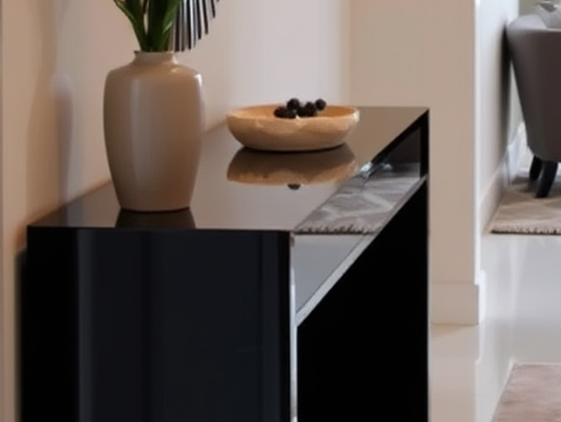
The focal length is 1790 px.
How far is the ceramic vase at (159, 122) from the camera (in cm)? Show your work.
Edges: (151, 52), (151, 212)
True size ≈ 22.1 cm
Apparent size = 212 - 52 = 160 px
Depth = focal length · true size / apparent size = 1790 · 22.1 / 160 = 247.2 cm
